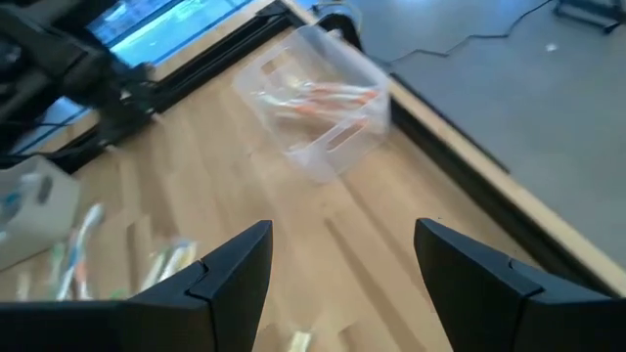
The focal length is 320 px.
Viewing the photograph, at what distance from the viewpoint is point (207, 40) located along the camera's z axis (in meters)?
0.70

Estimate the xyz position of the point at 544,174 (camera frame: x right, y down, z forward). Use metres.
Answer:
(0.821, -0.005, 1.143)

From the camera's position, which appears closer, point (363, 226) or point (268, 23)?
point (363, 226)

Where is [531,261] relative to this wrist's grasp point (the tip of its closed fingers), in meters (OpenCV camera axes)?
(0.173, 0.056, 0.162)

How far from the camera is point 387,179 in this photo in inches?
14.37

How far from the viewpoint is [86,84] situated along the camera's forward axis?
1.696ft

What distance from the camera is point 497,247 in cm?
28.7

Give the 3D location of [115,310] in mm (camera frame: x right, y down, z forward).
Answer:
(-22, 15, 35)

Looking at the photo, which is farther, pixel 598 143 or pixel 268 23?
pixel 598 143

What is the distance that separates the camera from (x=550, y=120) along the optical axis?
4.057 ft

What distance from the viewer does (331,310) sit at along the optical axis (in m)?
0.31

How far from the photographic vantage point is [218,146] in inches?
19.77

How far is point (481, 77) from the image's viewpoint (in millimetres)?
1463

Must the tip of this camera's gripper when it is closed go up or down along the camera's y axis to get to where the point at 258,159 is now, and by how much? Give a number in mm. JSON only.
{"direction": "up", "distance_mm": 42}

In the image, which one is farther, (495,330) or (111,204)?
(111,204)

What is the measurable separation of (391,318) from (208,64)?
561 mm

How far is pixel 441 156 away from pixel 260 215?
0.742 ft

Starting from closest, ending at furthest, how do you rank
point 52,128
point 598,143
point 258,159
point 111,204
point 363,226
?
1. point 363,226
2. point 258,159
3. point 111,204
4. point 52,128
5. point 598,143

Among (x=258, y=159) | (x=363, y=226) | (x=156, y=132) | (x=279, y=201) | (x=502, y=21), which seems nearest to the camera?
(x=363, y=226)

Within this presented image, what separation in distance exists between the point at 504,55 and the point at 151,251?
1.67 meters

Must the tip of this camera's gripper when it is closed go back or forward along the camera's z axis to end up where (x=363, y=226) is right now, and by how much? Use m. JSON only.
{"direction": "forward", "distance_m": 0.236}

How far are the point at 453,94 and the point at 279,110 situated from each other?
4.161 ft

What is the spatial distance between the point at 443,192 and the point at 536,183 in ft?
3.41

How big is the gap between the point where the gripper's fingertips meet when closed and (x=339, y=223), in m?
0.25

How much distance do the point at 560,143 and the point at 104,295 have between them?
4.739ft

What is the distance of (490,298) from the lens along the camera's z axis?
67mm

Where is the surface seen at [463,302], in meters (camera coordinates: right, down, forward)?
(0.035, 0.031, 0.077)
